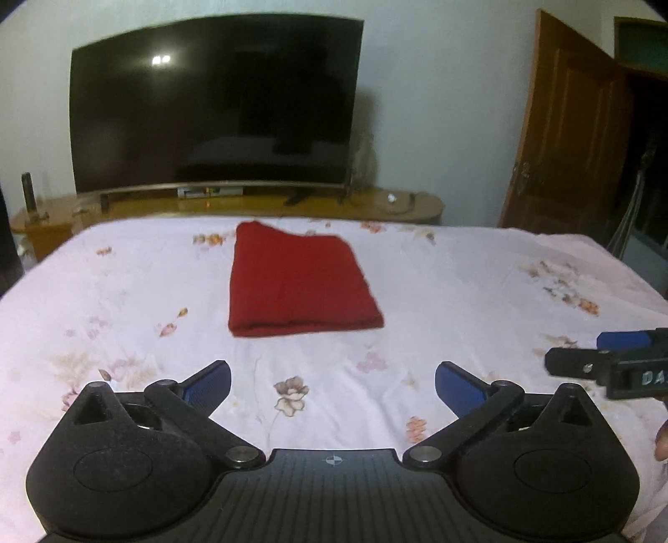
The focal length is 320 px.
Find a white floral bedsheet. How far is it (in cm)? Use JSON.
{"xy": [459, 293], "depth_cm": 58.6}
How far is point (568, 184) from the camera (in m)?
1.35
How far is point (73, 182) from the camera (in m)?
1.11
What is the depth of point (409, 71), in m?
1.14
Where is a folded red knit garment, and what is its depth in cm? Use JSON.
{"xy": [299, 284], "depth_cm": 48.9}
